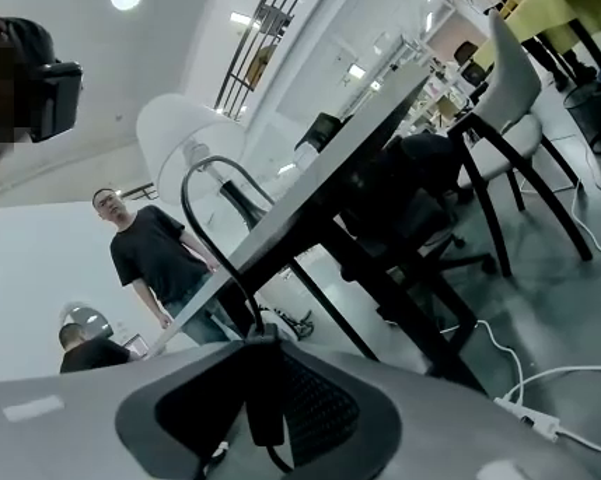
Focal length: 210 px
Query: does the point at x=123, y=293 sit further than 0.8 m away from the lens
(A) No
(B) Yes
Result: B
Query: What is the distance between the camera and the point at x=80, y=185?
(A) 2.0 m
(B) 1.2 m
(C) 3.5 m
(D) 6.0 m
Result: C
Query: Depth of the point at x=98, y=154 from the viewer?
(A) 0.5 m
(B) 3.5 m
(C) 1.0 m
(D) 1.9 m
Result: B
Query: For this photo, is the point at x=287, y=298 or the point at x=413, y=293 closer to the camera?
(A) the point at x=413, y=293
(B) the point at x=287, y=298
Result: A
Query: What is the distance between the camera and the point at x=357, y=307?
(A) 0.9 m
(B) 2.5 m
(C) 1.5 m
Result: C
Query: How far from the camera would you say the point at x=411, y=367 is?
(A) 1.4 m
(B) 0.8 m
Result: B
Query: Now find how far the point at x=123, y=293 is from the point at x=411, y=367.
(A) 0.2 m
(B) 0.5 m
(C) 2.3 m
(D) 1.1 m
Result: C
